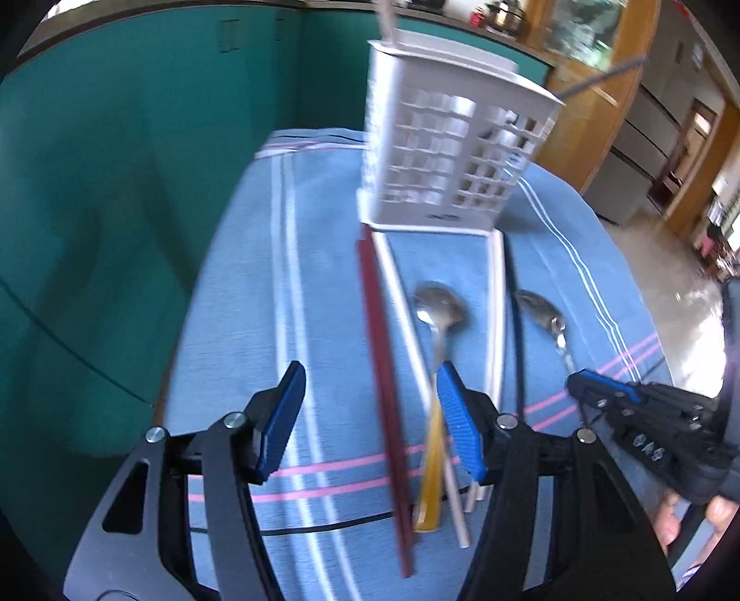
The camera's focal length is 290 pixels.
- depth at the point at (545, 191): 334 millimeters
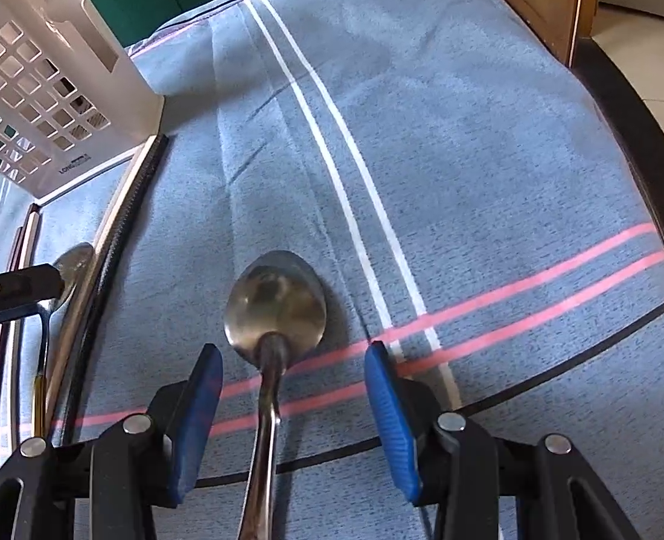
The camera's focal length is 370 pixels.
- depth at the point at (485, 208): 142 millimeters
